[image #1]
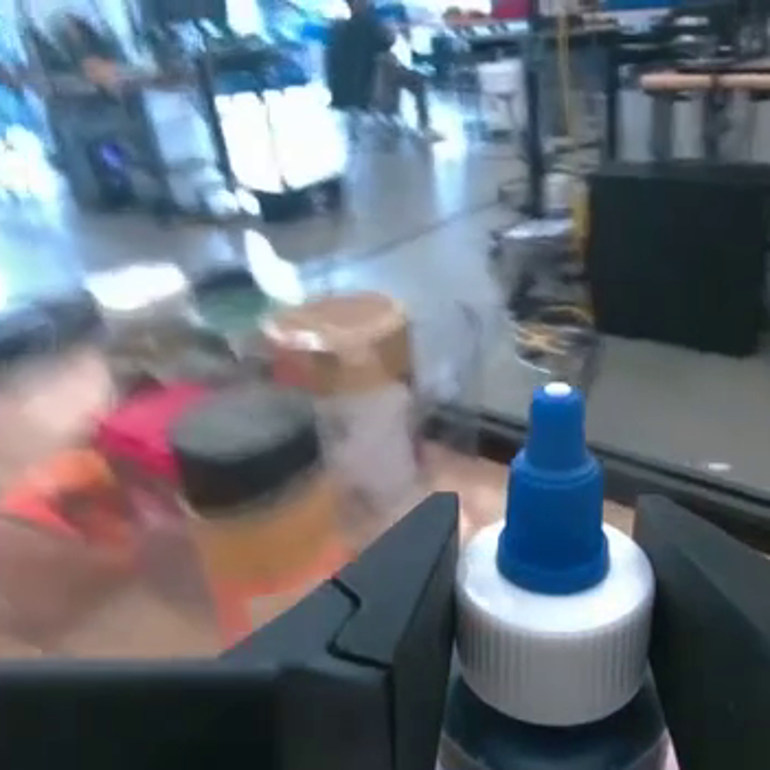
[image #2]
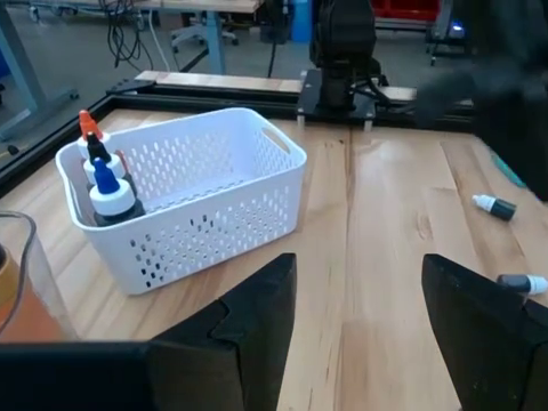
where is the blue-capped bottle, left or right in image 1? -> right
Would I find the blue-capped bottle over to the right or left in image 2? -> left
